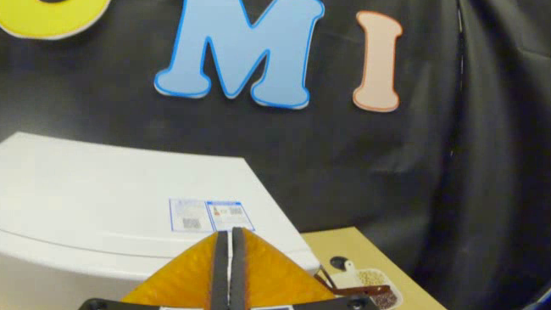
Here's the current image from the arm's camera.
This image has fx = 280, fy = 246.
Could you check if the spot at (354, 215) is closer to the camera than 70 in? Write 1 for yes and 0 for no. -> 1
the depth at the white microwave at (80, 218)? Tell me briefly. -> I'd say 8.2 in.
What is the true 3D distance from the spot at (292, 295) to the white microwave at (80, 218)? Tell me briefly. -> roughly 8.9 in
